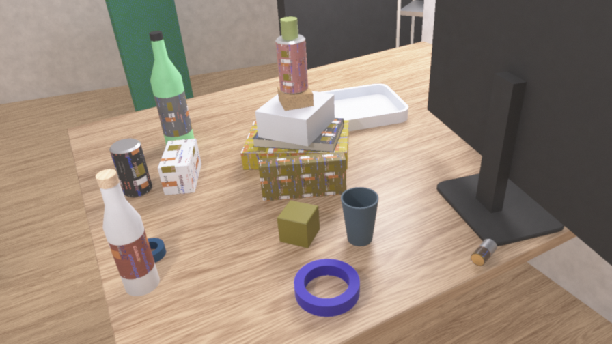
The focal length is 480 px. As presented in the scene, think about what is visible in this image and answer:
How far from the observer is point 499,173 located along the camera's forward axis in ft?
2.957

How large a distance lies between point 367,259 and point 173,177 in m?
0.474

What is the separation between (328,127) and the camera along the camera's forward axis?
3.865ft

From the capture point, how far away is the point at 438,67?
43.15 inches

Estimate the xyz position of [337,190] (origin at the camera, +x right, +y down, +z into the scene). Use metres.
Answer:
(0.067, 0.041, 1.046)

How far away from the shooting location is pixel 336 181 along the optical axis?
1.034m

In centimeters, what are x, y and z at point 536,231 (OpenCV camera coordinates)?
(42.9, 11.0, 89.7)

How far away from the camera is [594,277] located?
1529 millimetres

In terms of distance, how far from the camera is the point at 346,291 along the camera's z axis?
0.780 meters

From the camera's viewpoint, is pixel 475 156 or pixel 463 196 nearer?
pixel 463 196

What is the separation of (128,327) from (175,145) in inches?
19.03

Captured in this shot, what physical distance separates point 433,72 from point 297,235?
0.521m

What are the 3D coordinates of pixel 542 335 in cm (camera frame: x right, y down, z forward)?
(73.6, 50.8, 149.9)

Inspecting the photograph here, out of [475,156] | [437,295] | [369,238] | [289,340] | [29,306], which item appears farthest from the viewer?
[29,306]

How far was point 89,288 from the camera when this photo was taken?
179.9cm

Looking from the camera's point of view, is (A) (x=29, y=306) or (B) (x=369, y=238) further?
(A) (x=29, y=306)

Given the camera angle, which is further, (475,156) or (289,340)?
(475,156)

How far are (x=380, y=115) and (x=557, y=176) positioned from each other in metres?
0.580

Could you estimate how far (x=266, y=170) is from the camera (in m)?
1.009

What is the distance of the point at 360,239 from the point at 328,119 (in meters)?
0.383

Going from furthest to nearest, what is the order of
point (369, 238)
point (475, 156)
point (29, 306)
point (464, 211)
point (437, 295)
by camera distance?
point (29, 306) → point (475, 156) → point (464, 211) → point (369, 238) → point (437, 295)

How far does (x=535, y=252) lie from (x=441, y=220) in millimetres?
175

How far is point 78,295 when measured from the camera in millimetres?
1770
